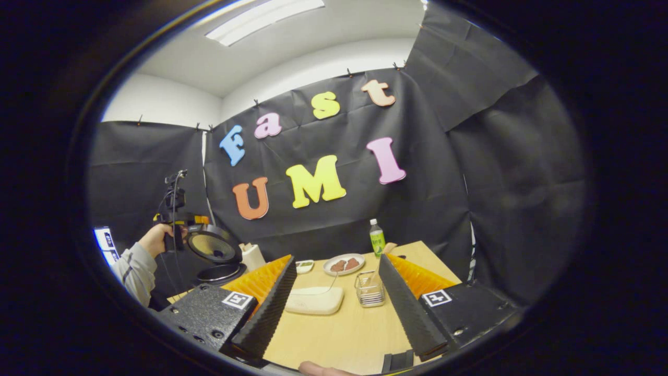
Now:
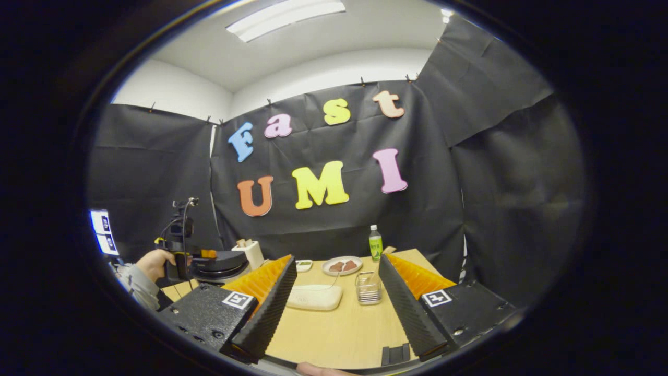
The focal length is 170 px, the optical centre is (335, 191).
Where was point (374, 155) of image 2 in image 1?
[368, 146]
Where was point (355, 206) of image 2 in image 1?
[353, 200]
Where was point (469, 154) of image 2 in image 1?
[467, 138]
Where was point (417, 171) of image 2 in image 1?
[415, 158]
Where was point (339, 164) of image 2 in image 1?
[333, 158]
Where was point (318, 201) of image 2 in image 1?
[315, 198]
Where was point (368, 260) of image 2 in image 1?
[371, 257]
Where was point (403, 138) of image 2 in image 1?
[396, 126]
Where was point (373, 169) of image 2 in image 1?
[369, 160]
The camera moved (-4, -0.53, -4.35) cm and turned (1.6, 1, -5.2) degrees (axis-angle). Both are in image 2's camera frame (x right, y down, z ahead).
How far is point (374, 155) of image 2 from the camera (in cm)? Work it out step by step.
Same point in image 1: (368, 146)
Lens distortion: too large to triangulate
Depth ~ 103.9 cm
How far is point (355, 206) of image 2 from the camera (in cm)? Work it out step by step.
Same point in image 1: (353, 200)
Lens distortion: small
With the camera's turn undone = (353, 200) rotated by (-1.6, -1, 5.2) degrees = (349, 206)
Shift in x = 349 - 355 = -6 px, too small to triangulate
Depth ~ 103.9 cm
